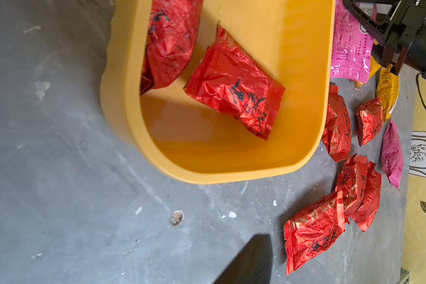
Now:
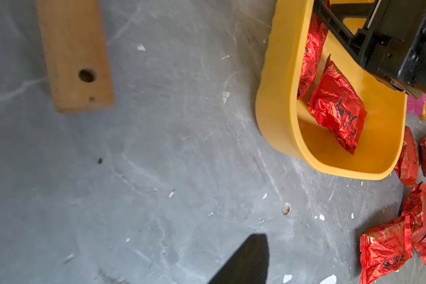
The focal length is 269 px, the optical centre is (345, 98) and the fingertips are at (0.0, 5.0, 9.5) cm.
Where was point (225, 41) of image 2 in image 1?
[28, 4]
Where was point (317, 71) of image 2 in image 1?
[194, 46]
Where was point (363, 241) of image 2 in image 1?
[288, 228]
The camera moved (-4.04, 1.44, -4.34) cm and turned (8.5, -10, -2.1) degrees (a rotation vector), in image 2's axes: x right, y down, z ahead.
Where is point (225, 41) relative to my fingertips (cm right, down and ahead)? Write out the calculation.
Same point in image 1: (28, 4)
Lens distortion: small
Without the rotation = (28, 4) rotated by (-8.5, 10, 2.1) degrees = (133, 49)
Parallax in x = 133 − 225 = -92 px
Pixels from centre = 133 − 345 = -212 px
Depth = (focal length × move right − pixels from centre × move ahead) / parallax = (269 × (-4.04) − (-212) × (-4.34)) / (-92) = (-1086.76 − 920.08) / (-92) = -2006.84 / (-92) = 21.8 cm
Right of the camera ≈ -9.7 cm
Down from the camera ≈ -4.3 cm
Offset = (right, down, depth) − fingertips = (-9.7, -4.3, 21.8) − (0.0, 5.0, 9.5) = (-9.7, -9.3, 12.3) cm
Between the fingers? no
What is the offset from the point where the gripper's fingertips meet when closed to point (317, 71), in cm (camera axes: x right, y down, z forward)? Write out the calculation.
Same point in image 1: (194, 46)
Lens distortion: small
Without the rotation = (194, 46) rotated by (-8.5, 10, 2.1) degrees = (254, 85)
Parallax in x = 254 − 317 = -63 px
Pixels from centre = 254 − 345 = -91 px
Depth = (focal length × move right − pixels from centre × move ahead) / parallax = (269 × (-4.04) − (-91) × (-4.34)) / (-63) = (-1086.76 − 394.94) / (-63) = -1481.7 / (-63) = 23.5 cm
Right of the camera ≈ -2.5 cm
Down from the camera ≈ -2.2 cm
Offset = (right, down, depth) − fingertips = (-2.5, -2.2, 23.5) − (0.0, 5.0, 9.5) = (-2.5, -7.2, 14.0) cm
Between the fingers? no
